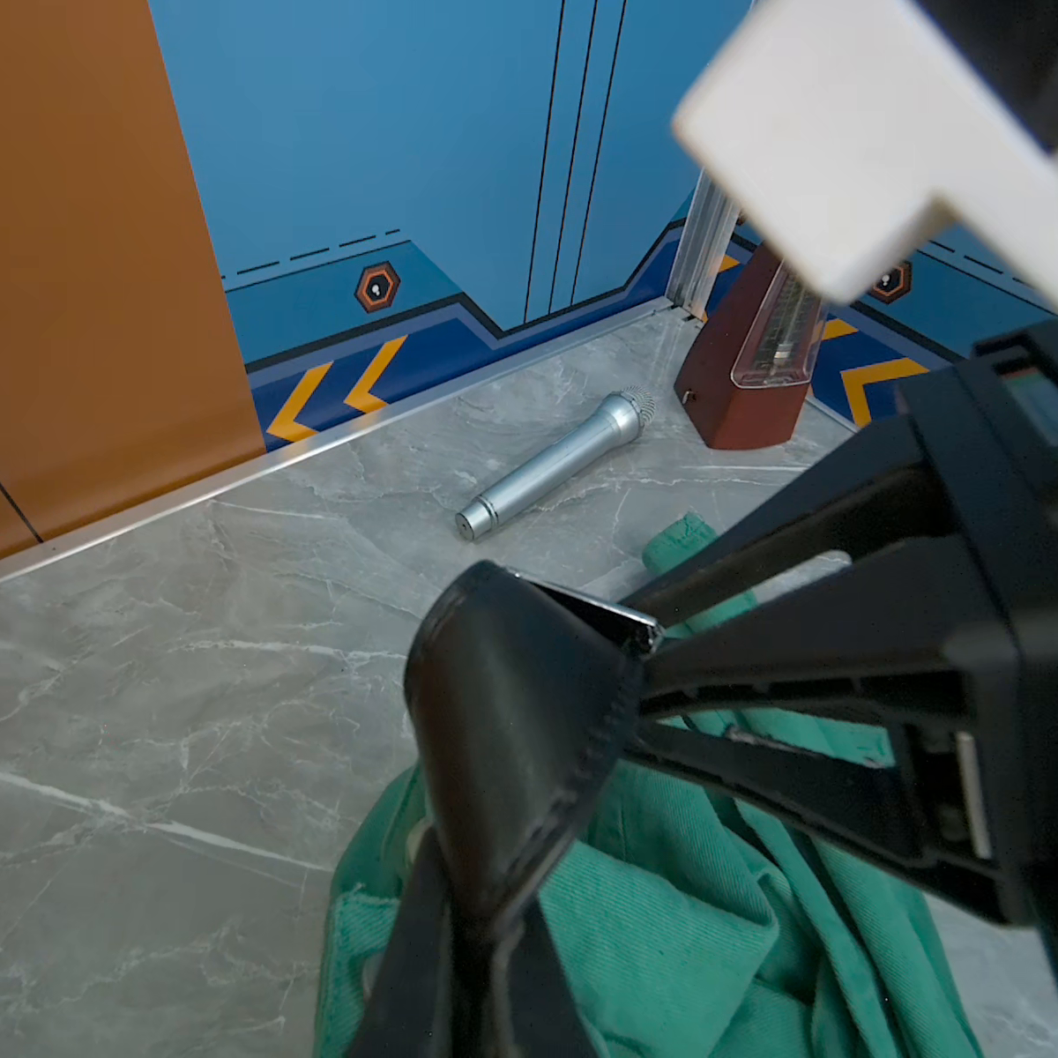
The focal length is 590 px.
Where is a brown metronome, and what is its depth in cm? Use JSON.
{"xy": [746, 372], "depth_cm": 56.0}
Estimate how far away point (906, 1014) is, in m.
0.27
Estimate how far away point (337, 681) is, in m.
0.42
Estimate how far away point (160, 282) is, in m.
0.44
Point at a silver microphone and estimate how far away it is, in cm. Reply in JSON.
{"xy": [622, 413], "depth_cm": 56.4}
